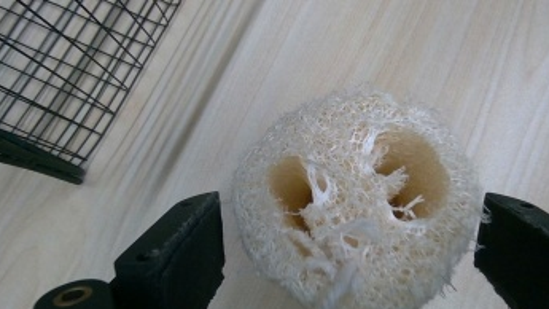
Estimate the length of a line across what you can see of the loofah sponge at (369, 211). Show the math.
Real span: about 5.9 cm
Edges: (274, 125), (447, 283)
Apparent span = sqrt((447 - 274)^2 + (283 - 125)^2) = 234 px
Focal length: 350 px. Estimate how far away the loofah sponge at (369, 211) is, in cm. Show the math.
Distance = focal length * real span / apparent span = 350 * 5.9 / 234 = 8.8 cm
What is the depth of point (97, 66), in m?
0.172
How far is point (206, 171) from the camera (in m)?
0.164
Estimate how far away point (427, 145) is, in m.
0.088
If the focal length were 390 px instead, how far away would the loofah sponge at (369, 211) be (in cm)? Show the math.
Distance = focal length * real span / apparent span = 390 * 5.9 / 234 = 9.8 cm
